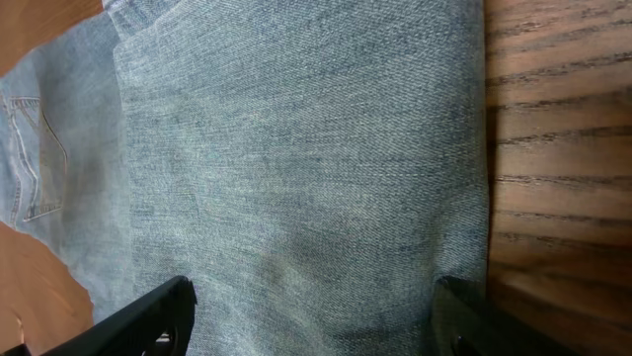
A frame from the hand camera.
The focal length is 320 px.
The spot at pixel 481,54 appears at a camera distance of 80 mm.
Ranking the spot at pixel 579,152 and the spot at pixel 155,145 by depth, the farther comes out as the spot at pixel 155,145.
The estimated depth of the spot at pixel 546,268 from the camera is 85 mm.
The spot at pixel 547,158 has a depth from the camera of 82 mm.
The vector from the spot at pixel 155,145 to the spot at pixel 579,152 has a length of 163 mm.
The z-distance from the camera to the spot at pixel 345,136 is 93 mm.
